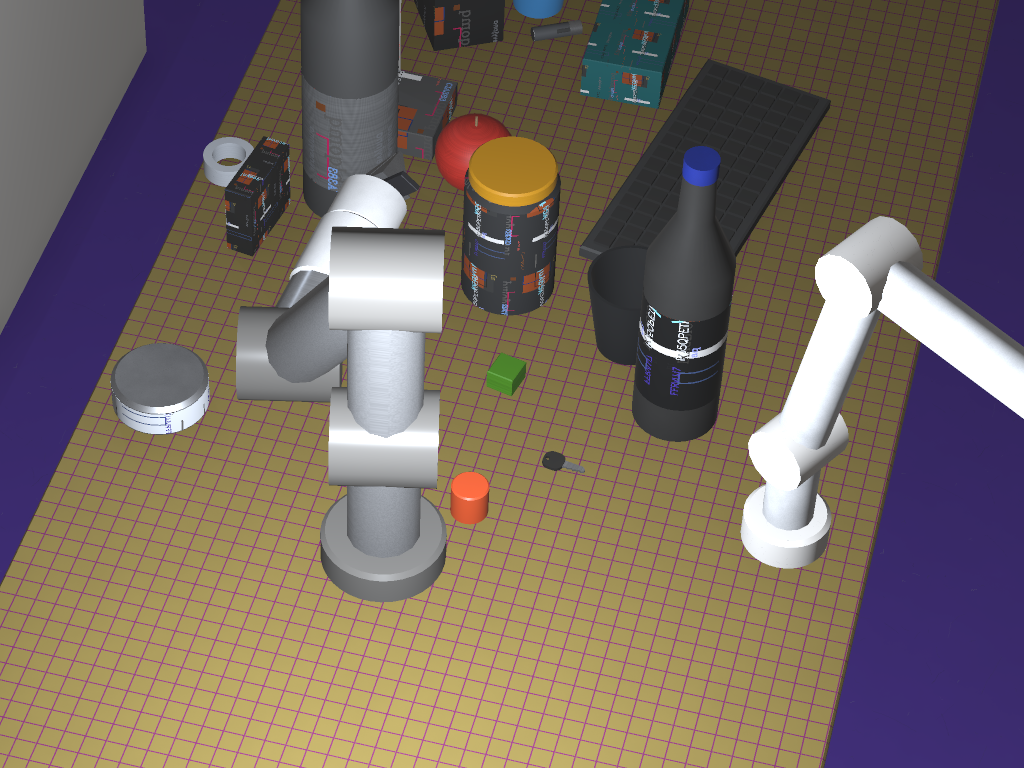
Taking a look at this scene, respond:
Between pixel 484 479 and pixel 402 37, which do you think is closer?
pixel 484 479

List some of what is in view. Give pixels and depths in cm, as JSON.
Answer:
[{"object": "can", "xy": [160, 388], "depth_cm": 271.7}, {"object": "box", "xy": [257, 196], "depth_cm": 284.4}]

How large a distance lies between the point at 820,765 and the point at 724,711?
9.1cm

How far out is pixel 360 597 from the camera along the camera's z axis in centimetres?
260.3

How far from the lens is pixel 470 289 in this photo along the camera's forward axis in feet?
9.302

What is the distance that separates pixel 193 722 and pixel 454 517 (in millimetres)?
303

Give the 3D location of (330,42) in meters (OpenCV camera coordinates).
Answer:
(-0.160, -0.301, 2.761)

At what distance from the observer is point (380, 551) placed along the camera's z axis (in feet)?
8.496

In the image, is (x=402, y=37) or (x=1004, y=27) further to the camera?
(x=1004, y=27)

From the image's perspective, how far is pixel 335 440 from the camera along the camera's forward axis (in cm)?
249.4

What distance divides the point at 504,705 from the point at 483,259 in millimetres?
451

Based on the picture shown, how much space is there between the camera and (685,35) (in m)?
3.122

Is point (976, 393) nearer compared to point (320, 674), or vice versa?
point (320, 674)

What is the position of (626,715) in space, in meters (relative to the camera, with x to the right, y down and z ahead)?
(0.093, 0.268, 2.536)

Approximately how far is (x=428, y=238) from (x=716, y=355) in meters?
0.372

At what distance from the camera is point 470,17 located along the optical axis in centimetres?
307.1

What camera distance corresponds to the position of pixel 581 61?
10.134 feet

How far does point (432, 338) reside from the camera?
282.0 cm
